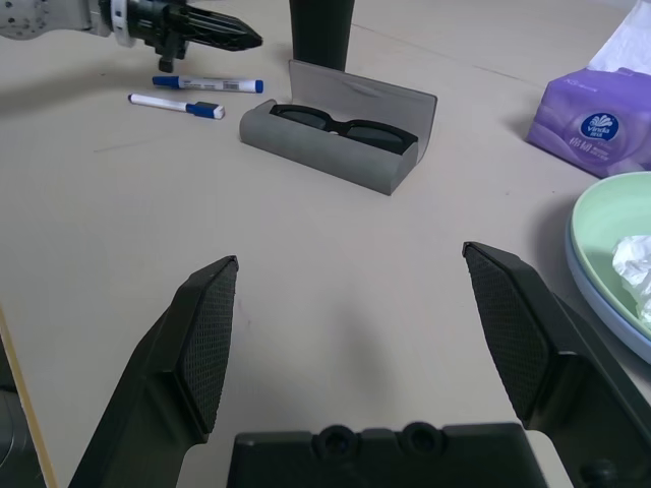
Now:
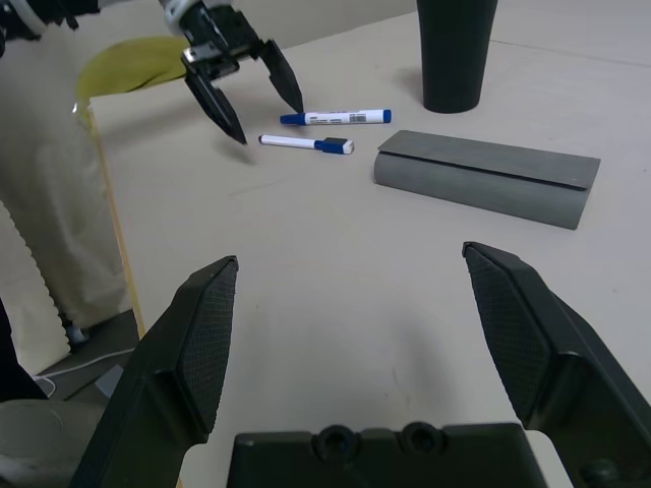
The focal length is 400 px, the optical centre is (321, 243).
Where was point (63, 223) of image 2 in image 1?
out of view
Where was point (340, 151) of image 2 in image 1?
[211, 116]
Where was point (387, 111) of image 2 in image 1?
[259, 81]
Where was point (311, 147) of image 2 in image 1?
[183, 110]
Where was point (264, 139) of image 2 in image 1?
[135, 99]
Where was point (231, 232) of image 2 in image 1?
[97, 186]
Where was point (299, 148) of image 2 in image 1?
[170, 110]
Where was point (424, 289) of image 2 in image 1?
[276, 233]
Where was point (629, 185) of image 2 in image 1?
[442, 155]
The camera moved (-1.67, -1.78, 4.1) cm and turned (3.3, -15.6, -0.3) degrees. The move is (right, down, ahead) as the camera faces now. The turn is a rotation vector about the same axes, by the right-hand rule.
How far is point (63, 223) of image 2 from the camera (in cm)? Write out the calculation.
Same point in image 1: out of view, so can't triangulate
Depth by eye ≈ 112.5 cm
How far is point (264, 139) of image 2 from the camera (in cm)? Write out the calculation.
Same point in image 1: (135, 99)
Lens distortion: small
With the camera's turn undone = (135, 99) rotated by (-3.3, 15.6, 0.3) degrees = (258, 134)
Parallax in x = 258 - 264 = -6 px, too small to triangulate
Depth by eye ≈ 43.4 cm
